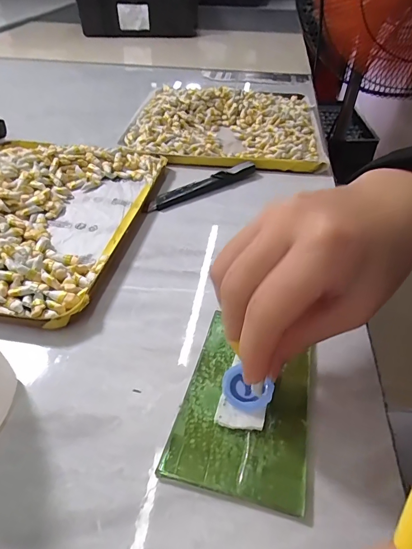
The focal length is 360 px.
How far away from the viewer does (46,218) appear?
31.9 centimetres

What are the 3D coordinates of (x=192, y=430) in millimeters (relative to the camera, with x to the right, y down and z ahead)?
(-7, 81, 185)

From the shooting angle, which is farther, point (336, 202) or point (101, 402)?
point (101, 402)

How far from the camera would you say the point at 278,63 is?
3.606ft

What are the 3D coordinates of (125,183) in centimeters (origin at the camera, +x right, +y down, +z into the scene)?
(-8.2, -9.2, 36.4)

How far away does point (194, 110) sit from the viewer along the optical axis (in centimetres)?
47.4

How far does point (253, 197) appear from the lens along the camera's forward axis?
0.35 meters

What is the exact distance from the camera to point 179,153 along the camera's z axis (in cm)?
40.4

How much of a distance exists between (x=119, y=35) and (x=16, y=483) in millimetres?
955

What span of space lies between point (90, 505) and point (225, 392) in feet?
0.27

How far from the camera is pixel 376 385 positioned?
0.21 meters

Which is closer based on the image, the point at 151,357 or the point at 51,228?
the point at 151,357

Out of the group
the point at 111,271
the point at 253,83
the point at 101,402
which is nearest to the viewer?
the point at 101,402

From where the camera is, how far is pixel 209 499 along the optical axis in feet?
0.54

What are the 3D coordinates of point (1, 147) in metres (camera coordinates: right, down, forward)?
(-0.231, -0.143, 0.402)

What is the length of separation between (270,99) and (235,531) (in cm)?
49.4

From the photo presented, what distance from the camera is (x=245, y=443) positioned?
179mm

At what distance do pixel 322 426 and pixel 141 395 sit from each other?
10.0 centimetres

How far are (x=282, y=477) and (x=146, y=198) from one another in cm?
26.0

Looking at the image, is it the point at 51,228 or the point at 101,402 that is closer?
the point at 101,402

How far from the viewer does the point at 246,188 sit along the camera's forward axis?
363mm

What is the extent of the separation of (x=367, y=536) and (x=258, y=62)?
1262mm

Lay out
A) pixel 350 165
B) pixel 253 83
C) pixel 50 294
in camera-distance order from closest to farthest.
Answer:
pixel 50 294 → pixel 253 83 → pixel 350 165
